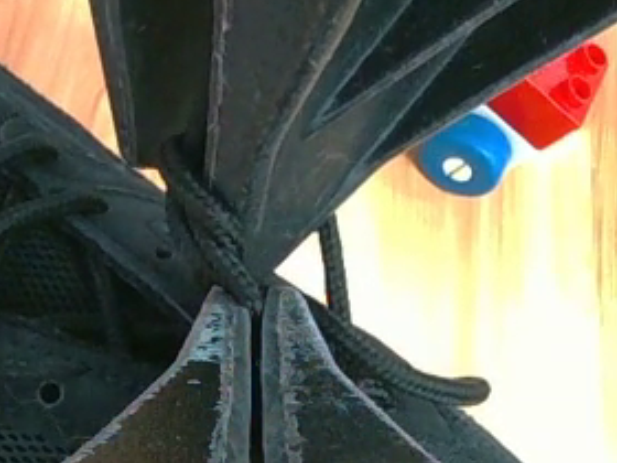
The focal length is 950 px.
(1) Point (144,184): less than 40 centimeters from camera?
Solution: Yes
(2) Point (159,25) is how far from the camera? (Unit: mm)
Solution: Approximately 132 millimeters
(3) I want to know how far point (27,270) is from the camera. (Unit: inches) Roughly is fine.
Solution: Approximately 6 inches
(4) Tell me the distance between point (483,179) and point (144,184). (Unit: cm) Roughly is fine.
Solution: Approximately 14 centimeters
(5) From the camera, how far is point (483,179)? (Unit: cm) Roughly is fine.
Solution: Approximately 30 centimeters
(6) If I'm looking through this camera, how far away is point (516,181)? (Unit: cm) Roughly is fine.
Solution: Approximately 33 centimeters
